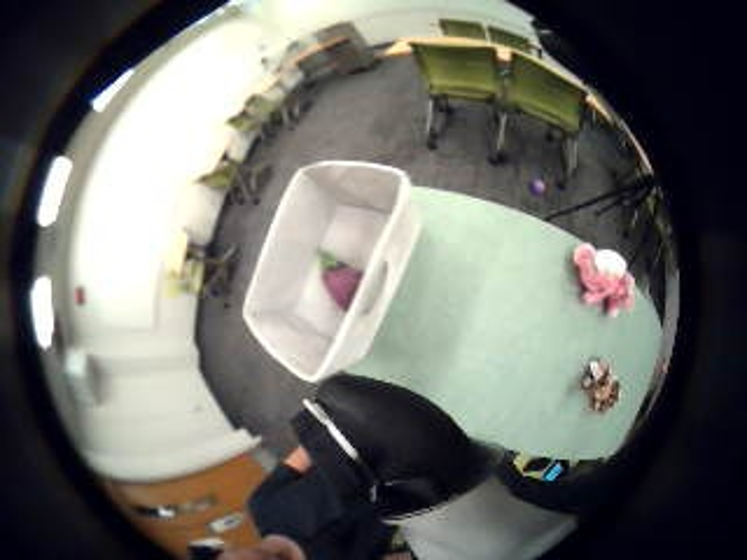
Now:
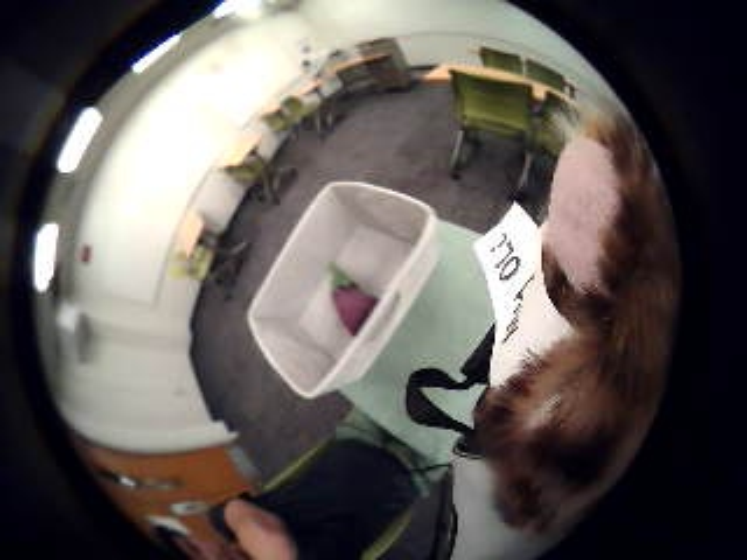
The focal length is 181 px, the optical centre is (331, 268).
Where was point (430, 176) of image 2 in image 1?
[407, 150]
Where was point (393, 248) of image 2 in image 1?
[374, 220]
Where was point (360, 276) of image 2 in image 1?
[347, 254]
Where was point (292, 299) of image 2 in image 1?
[285, 290]
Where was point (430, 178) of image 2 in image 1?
[407, 152]
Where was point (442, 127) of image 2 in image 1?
[411, 100]
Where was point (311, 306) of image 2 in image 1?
[305, 293]
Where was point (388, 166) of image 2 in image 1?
[362, 147]
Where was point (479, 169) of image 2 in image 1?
[455, 136]
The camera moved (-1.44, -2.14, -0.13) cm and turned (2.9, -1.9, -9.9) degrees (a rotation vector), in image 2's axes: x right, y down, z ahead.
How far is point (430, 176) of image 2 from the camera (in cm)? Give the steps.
In image 1: (407, 150)
Lens distortion: too large to triangulate
Estimated depth ~ 122.1 cm
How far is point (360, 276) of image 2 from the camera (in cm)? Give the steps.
In image 1: (347, 254)
Lens distortion: small
Without the rotation = (347, 254) rotated by (-2.9, 1.9, 9.9) degrees = (354, 267)
Parallax in y = 267 - 276 = -9 px, too small to triangulate
Estimated depth ~ 43.4 cm
